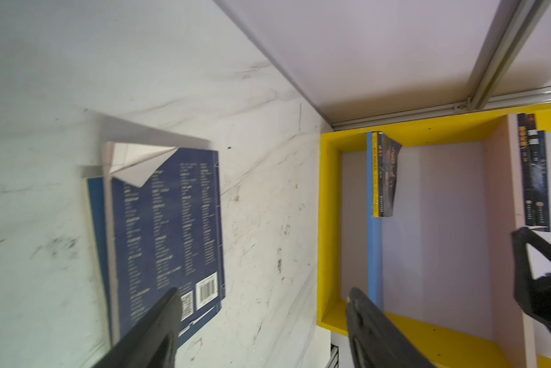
(1) Is the book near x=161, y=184 most distant from the right or left edge of the photo?
[A] right
[B] left
Solution: [A] right
(2) After a quarter turn clockwise of the image, which of the barcode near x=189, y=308 or the book lies closer to the left edge?
[A] the book
[B] the barcode
Solution: [B] the barcode
(3) If someone looks at a mirrored copy of this photo, which side, left or right, should they search for the barcode?
[A] right
[B] left
Solution: [A] right
(4) In OpenGL-style texture coordinates with v = 0 at the bottom of the image, which has the smaller v, the barcode or the book?
[A] the book
[B] the barcode
Solution: [B] the barcode
